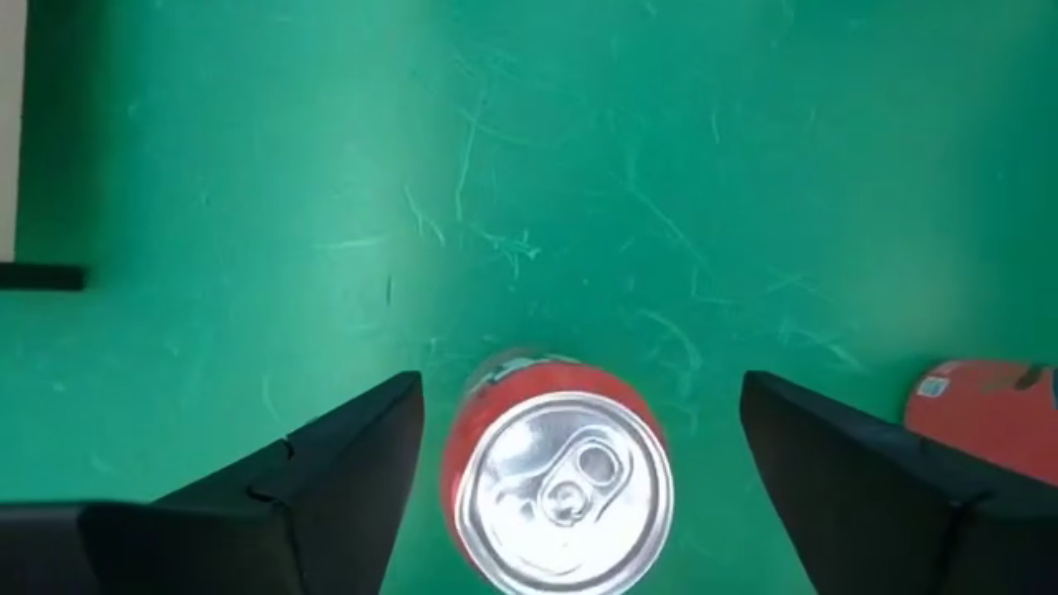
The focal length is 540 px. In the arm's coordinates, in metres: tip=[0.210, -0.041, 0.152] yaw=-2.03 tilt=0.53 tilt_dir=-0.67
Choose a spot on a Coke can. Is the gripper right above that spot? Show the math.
Coke can: pixel (556, 471)
Going straight down, the gripper lands at: (555, 395)
Error right in the image ~ 0.000 m
Error up in the image ~ -0.020 m
Image right, in the arm's axes = (cos(yaw), sin(yaw)) = (cos(-2.03), sin(-2.03)) = (-0.443, -0.896)
Image up, in the arm's axes = (-sin(yaw), cos(yaw)) = (0.896, -0.443)
Move = error right * image right + error up * image up = 0.000 * (-0.443, -0.896) + (-0.020) * (0.896, -0.443) = (-0.018, 0.009) m
Target = tip + move = (0.210, -0.041) + (-0.018, 0.009) = (0.192, -0.032) m
Distance to move = sqrt((-0.018)**2 + 0.009**2) = 0.02012 m
Lined up (within 0.02 m)? 0.02012 >= 0.02, so no
